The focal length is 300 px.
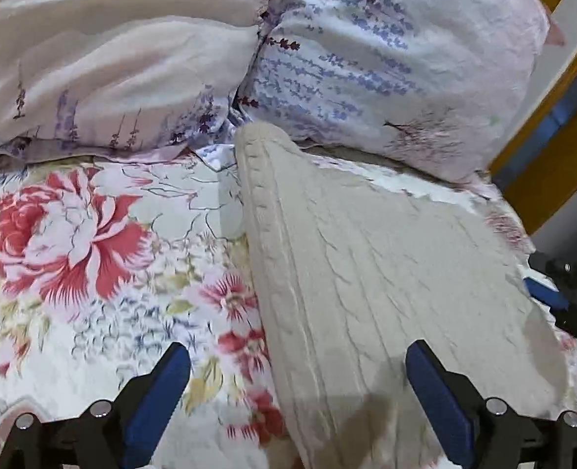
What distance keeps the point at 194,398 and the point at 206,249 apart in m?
0.096

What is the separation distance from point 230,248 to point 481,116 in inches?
14.08

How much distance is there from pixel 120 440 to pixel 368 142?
1.129 feet

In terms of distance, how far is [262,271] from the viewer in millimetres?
145

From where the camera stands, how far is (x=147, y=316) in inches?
5.82

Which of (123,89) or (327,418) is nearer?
(327,418)

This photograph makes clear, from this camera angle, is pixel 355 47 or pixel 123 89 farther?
pixel 355 47

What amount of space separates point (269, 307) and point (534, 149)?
5.800 feet

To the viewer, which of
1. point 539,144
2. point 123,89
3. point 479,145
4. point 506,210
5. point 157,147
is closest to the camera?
point 123,89

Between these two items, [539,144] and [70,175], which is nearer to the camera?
[70,175]

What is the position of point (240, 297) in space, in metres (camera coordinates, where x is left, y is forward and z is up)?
(0.030, 0.180, -0.038)

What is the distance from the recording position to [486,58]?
25.9 cm

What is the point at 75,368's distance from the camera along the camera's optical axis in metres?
0.110

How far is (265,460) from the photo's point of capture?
11.8 centimetres

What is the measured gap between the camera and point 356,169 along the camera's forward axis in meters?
0.333

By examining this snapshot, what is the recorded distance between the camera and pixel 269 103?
0.270 metres

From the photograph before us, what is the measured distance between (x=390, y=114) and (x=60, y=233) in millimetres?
322

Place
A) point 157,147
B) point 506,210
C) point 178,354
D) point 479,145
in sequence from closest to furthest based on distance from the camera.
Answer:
point 178,354 < point 157,147 < point 479,145 < point 506,210

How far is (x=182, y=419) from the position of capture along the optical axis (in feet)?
0.384

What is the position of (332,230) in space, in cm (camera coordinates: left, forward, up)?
(-2.6, 17.6, 0.2)

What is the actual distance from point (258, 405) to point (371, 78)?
0.964ft

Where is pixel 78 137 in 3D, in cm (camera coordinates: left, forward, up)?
(15.6, 17.7, 7.7)

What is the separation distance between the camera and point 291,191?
182 mm
